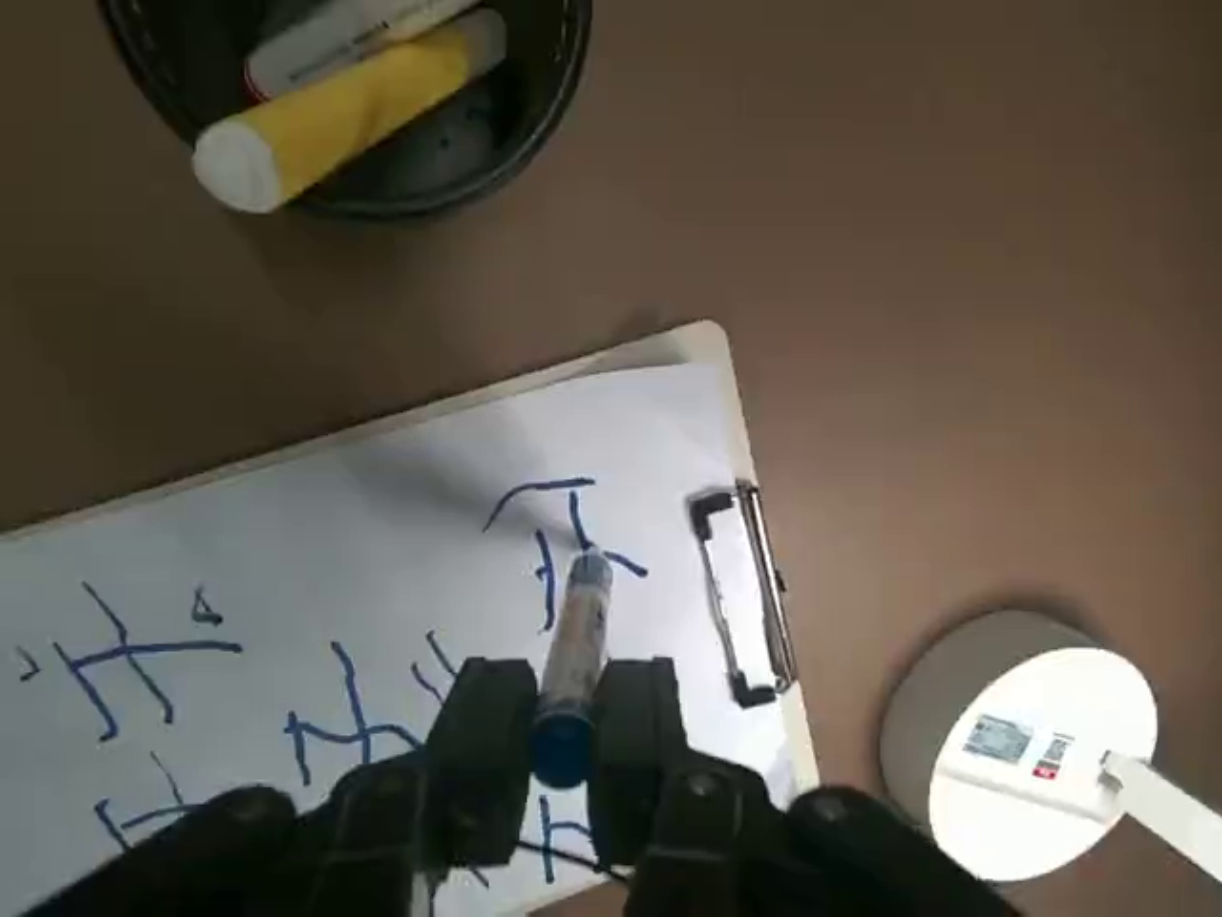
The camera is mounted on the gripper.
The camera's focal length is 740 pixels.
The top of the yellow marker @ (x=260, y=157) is 11.5 centimetres above the table.
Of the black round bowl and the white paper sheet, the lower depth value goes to the black round bowl.
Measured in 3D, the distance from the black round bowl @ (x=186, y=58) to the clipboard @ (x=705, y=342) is 17.3 centimetres.
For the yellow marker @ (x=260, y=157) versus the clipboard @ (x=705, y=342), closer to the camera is the yellow marker.
